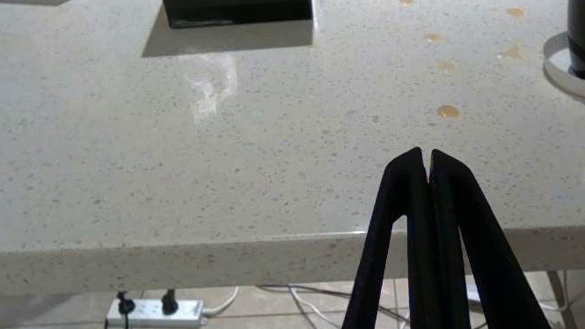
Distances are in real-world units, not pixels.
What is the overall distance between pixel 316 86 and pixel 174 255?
0.606ft

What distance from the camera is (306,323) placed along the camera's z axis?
1.319 meters

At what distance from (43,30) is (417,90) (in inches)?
14.26

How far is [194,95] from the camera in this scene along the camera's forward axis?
1.512 feet

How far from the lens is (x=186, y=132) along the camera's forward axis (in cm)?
42.0

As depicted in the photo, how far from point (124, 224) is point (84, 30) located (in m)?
0.289

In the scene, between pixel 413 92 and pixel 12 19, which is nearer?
pixel 413 92

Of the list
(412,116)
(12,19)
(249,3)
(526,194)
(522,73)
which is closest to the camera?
(526,194)

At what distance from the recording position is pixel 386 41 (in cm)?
50.3

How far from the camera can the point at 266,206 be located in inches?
13.73

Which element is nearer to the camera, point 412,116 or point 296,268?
point 296,268

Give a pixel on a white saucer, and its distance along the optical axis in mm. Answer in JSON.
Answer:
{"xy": [560, 67], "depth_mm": 429}

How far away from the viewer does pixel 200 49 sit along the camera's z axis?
520 mm

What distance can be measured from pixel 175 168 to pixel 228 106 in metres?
0.076

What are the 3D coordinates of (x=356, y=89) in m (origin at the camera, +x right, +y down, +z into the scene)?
(0.050, -0.058, 0.446)

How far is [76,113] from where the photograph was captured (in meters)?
0.455

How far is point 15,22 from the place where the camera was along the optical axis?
598 mm

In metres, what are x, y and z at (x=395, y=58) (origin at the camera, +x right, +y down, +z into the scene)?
(0.086, -0.089, 0.479)
